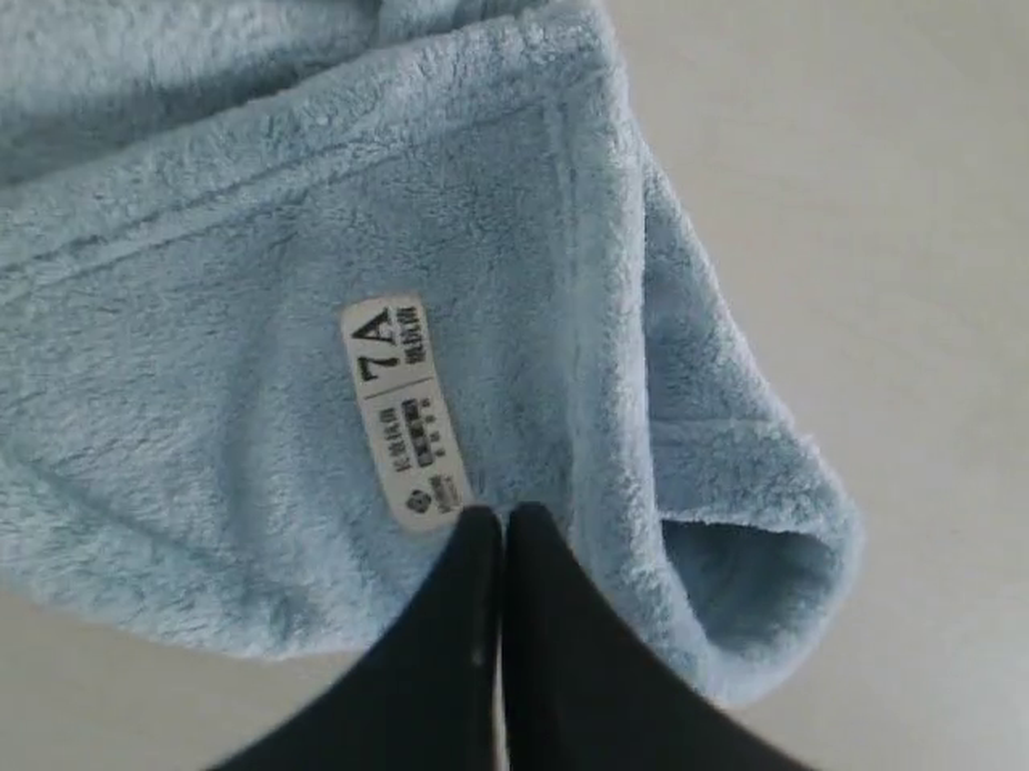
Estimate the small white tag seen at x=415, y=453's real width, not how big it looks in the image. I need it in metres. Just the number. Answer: 0.020
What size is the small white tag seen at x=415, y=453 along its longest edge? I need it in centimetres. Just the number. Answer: 5.8
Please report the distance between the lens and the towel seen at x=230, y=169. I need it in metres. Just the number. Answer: 0.183
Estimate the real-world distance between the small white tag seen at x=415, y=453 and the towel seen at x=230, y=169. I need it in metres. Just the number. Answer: 0.080
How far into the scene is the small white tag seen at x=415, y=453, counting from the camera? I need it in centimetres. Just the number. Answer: 19.7
